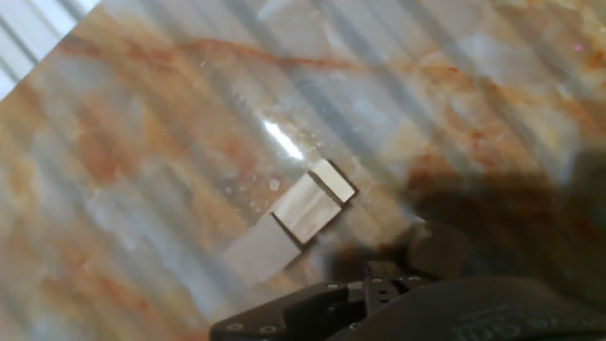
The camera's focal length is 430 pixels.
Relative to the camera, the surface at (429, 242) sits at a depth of 26.3cm.
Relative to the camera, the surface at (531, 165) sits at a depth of 28.7cm.
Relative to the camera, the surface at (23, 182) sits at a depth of 31.4cm.
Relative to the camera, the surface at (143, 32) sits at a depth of 30.4cm.
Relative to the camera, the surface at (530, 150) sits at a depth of 28.7cm.
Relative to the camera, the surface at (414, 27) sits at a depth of 29.1cm.
